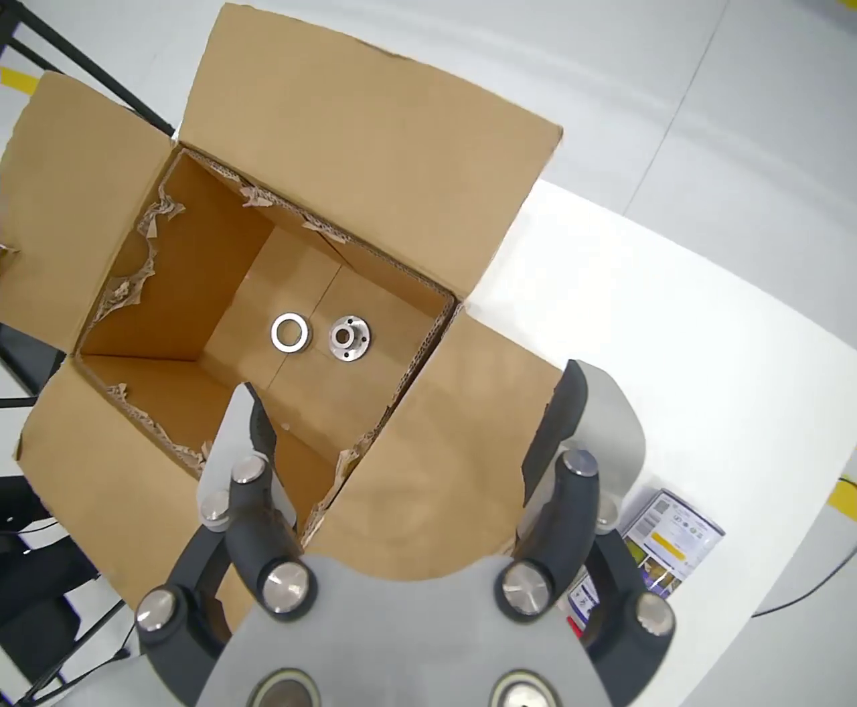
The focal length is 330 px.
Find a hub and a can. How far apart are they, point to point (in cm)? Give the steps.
Hub: at (349, 339), depth ~ 40.3 cm
Can: at (658, 543), depth ~ 29.4 cm
Offset across the image ~ 36.7 cm
Depth offset = 40.3 - 29.4 = 10.9 cm
Total distance = sqrt(offset across the image**2 + depth offset**2) = sqrt(36.7**2 + 10.9**2) = 38.3 cm
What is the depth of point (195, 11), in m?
1.221
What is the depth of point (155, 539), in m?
0.248
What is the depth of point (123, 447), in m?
0.264
